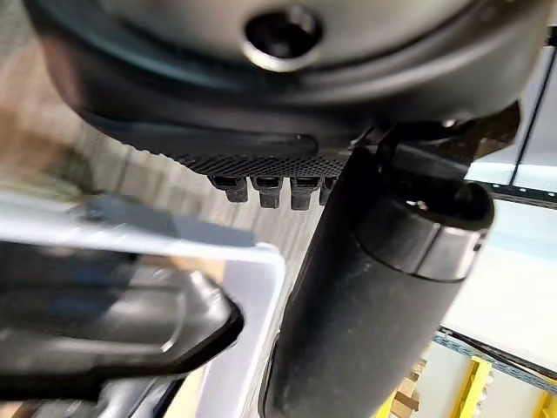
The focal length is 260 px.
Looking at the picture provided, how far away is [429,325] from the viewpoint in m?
0.070

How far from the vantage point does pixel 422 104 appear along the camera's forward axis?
49mm

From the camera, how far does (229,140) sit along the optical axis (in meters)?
0.064

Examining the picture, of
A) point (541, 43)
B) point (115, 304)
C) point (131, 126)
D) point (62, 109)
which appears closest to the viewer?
point (541, 43)

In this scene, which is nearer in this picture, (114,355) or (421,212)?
(421,212)

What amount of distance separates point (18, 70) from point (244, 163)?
2.076ft

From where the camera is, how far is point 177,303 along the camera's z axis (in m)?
0.343

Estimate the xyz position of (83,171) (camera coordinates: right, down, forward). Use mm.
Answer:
(-452, -105, 567)

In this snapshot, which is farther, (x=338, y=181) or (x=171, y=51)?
(x=338, y=181)

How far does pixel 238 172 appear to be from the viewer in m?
0.101

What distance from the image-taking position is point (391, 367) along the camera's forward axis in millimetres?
77

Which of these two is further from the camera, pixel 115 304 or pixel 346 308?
pixel 115 304

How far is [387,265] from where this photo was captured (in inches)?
2.43

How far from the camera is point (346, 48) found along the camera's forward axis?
4.4 cm

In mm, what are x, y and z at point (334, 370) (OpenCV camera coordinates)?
(13, 46, 80)

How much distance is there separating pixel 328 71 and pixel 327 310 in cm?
5.9

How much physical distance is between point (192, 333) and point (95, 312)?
117 millimetres

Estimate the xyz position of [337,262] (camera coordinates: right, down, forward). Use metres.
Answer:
(0.011, 0.011, 0.068)

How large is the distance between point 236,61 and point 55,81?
40 mm

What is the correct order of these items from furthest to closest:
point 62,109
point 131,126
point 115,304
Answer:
point 62,109
point 115,304
point 131,126

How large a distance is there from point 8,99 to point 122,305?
46.5 cm

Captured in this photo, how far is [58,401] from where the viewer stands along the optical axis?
0.237 metres

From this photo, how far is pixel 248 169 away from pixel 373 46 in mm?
63
